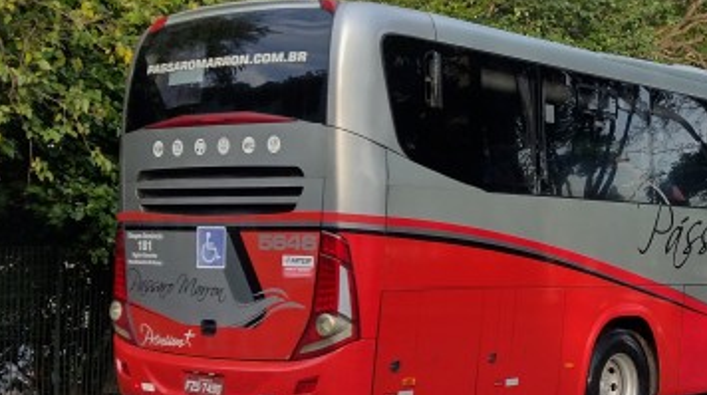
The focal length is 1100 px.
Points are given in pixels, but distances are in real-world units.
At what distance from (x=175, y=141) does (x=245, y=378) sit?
73.5 inches

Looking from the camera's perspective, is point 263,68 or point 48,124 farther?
point 48,124

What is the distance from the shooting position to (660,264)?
32.8 ft

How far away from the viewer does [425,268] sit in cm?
782

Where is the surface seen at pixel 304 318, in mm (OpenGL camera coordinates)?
(-327, -820, -7511)

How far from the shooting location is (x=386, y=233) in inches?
299

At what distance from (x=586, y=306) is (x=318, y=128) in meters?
3.01

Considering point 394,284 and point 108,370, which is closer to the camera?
point 394,284

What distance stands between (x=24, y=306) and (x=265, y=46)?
5.04m

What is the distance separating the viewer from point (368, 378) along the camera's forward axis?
7.45 metres

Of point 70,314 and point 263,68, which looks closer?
point 263,68

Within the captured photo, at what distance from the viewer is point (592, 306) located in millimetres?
9164

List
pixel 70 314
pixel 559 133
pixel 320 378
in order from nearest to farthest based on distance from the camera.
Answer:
pixel 320 378, pixel 559 133, pixel 70 314

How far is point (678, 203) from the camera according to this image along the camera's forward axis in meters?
10.3

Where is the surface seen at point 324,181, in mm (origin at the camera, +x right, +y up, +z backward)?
(-189, 105, -7486)

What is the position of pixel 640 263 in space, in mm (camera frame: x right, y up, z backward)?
(2585, -587, -9768)

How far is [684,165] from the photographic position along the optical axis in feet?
34.1

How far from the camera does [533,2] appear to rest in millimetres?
16453

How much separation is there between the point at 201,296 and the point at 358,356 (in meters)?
1.36

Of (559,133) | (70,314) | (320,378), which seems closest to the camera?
(320,378)

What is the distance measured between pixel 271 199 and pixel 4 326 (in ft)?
16.5

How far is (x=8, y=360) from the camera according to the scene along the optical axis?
11.8 metres

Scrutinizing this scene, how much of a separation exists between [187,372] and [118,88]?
364cm
